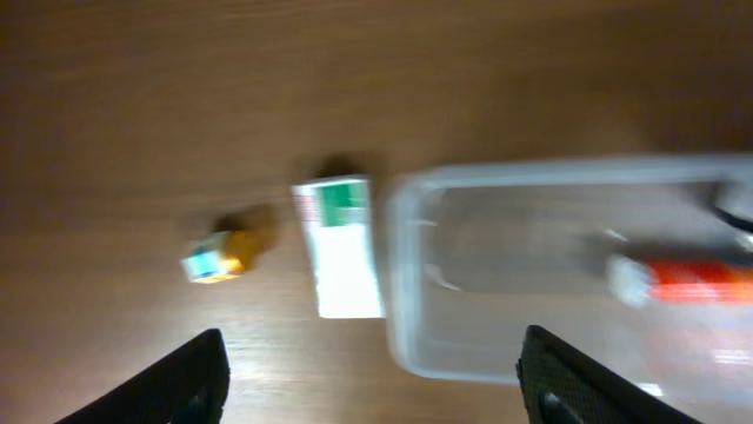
What direction, left or right, puts the gripper in line with the green label?
left

In image terms, is the container seen at (508, 231) left of the end effector?
no

What is the projected distance from the fingertips to the green label along the approach direction in mm? Leave out the unit.
205

I'd like the distance from the camera to the container seen at (508, 231). (in mm) Leave out the unit.
312

